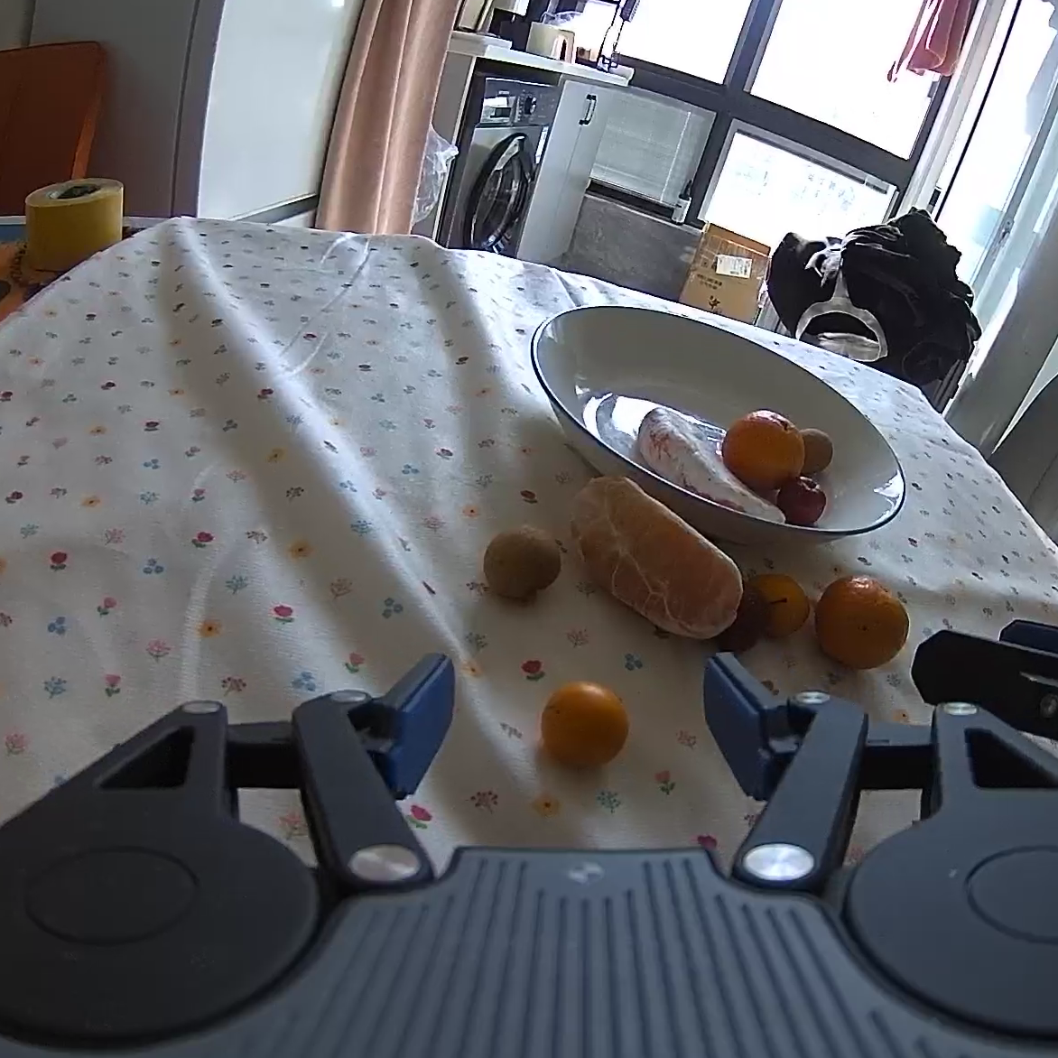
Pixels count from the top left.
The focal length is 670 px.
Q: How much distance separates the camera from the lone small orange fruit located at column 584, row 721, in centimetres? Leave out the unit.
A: 18.3
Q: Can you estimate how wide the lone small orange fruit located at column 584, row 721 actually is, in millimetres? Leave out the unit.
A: 26
